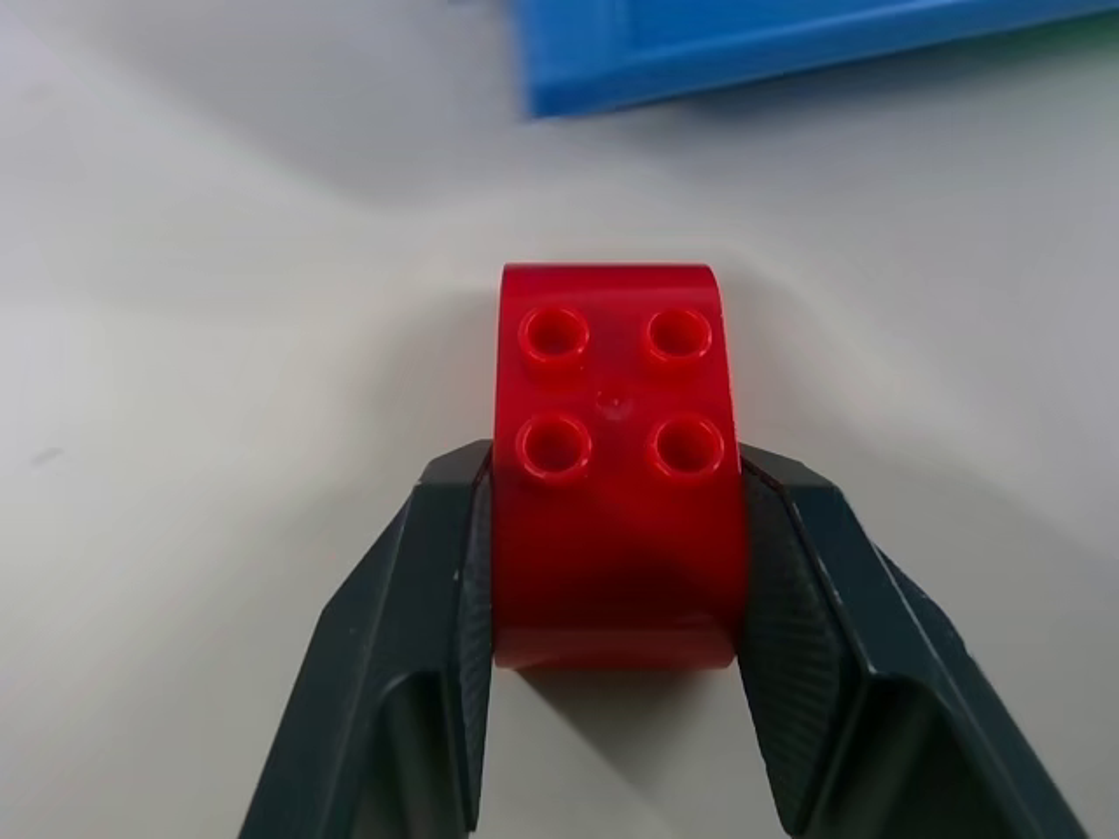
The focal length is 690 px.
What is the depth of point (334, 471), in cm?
10.2
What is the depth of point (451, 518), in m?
0.072
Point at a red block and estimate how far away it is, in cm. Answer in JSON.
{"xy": [612, 458], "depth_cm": 8.5}
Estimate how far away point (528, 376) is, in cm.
9.0
